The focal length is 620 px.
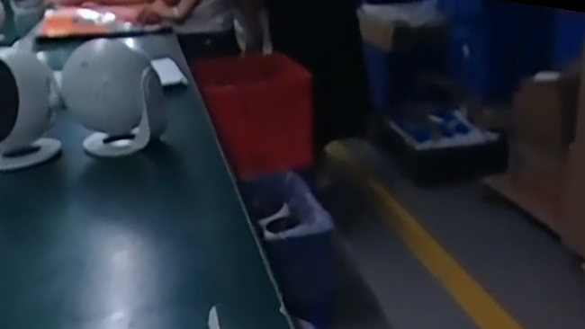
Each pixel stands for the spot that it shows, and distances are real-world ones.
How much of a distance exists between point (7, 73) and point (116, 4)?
1.265 metres

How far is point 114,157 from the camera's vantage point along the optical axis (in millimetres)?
736

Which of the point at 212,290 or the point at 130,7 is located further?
the point at 130,7

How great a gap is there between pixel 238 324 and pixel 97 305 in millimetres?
107

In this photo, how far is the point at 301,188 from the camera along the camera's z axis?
1.656m

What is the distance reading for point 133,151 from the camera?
2.405ft

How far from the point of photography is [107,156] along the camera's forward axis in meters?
0.738

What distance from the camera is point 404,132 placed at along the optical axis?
232.7 centimetres

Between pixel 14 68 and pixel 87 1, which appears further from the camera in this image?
pixel 87 1

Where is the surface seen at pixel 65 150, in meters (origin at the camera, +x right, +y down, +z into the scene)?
(-0.278, -0.017, 0.761)

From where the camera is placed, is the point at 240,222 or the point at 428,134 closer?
the point at 240,222

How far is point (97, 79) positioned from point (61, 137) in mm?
134

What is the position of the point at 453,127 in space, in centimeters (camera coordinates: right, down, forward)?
(62.2, -14.5, 240.5)

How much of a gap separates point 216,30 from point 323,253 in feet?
3.038

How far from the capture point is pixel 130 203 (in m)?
0.629

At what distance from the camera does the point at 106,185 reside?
67.7 centimetres

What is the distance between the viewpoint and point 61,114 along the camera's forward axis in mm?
755

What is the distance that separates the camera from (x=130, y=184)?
676 millimetres

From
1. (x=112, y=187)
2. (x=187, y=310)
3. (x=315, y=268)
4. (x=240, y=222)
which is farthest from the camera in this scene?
(x=315, y=268)

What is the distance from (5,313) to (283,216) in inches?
49.13

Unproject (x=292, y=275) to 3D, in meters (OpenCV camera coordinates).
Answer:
(-0.001, 0.268, 1.496)

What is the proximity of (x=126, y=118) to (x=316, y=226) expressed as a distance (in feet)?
2.669

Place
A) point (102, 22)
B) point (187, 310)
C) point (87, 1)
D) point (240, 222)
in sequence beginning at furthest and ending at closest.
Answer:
point (87, 1)
point (102, 22)
point (240, 222)
point (187, 310)
